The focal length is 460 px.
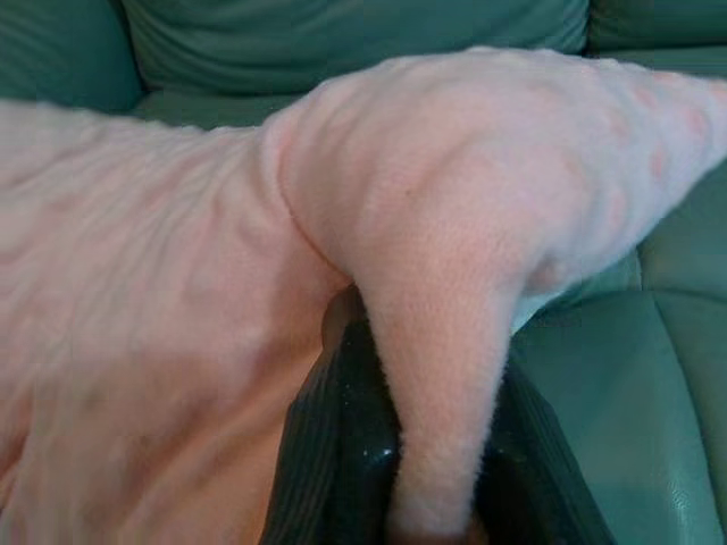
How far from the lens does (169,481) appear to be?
96 millimetres

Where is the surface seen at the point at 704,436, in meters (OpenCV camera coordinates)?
(0.180, 0.089, 0.245)

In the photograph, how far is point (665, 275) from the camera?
12.05 inches

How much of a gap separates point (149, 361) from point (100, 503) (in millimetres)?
32

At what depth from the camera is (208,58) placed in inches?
19.24

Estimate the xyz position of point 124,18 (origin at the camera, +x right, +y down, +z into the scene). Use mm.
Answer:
(-278, -289, 532)

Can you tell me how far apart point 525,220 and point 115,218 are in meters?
0.138

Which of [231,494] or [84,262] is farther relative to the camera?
[84,262]

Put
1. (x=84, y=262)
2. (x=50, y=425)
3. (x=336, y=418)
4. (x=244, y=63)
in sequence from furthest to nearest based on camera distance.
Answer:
(x=244, y=63) → (x=84, y=262) → (x=50, y=425) → (x=336, y=418)

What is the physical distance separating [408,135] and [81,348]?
102mm

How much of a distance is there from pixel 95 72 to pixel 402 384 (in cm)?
59.0

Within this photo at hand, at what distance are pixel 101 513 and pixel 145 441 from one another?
1.8cm

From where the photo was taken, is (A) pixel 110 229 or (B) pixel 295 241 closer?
(B) pixel 295 241

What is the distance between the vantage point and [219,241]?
117 millimetres

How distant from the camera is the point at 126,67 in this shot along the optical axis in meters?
0.541

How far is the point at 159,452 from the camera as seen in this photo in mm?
100

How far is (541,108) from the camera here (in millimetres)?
85

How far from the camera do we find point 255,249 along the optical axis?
0.369ft

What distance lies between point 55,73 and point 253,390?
1.713 ft

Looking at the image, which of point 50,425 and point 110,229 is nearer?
point 50,425

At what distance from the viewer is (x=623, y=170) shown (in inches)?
3.60

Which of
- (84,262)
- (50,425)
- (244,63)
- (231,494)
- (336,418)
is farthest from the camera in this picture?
(244,63)

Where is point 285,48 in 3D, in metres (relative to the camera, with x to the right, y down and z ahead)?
(-0.079, -0.220, 0.460)
